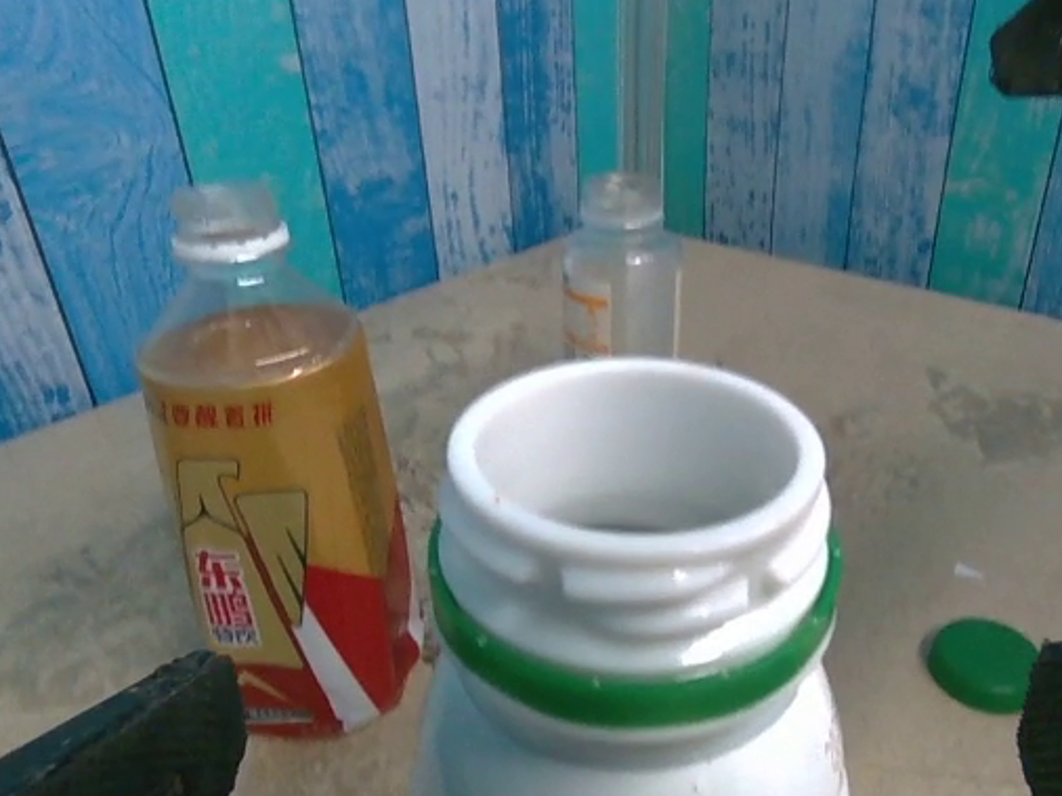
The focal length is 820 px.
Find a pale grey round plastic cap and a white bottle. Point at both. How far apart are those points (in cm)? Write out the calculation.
Pale grey round plastic cap: at (618, 200), depth ≈ 38.0 cm
White bottle: at (632, 736), depth ≈ 6.8 cm
Gap across the image ≈ 12.3 cm
Depth gap = 38.0 - 6.8 = 31.2 cm
Straight-line distance = sqrt(gap across the image^2 + depth gap^2) = sqrt(12.3^2 + 31.2^2) = 33.5 cm
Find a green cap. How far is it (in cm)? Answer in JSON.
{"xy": [979, 658], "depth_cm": 30.7}
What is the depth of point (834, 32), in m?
0.709
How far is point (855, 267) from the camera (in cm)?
78.1
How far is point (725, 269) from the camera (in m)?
0.720
